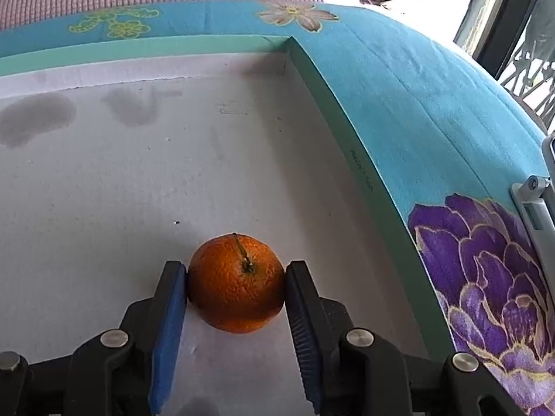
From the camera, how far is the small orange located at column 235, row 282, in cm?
approx. 11.4 cm
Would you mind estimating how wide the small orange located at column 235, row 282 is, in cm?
approx. 3.3 cm
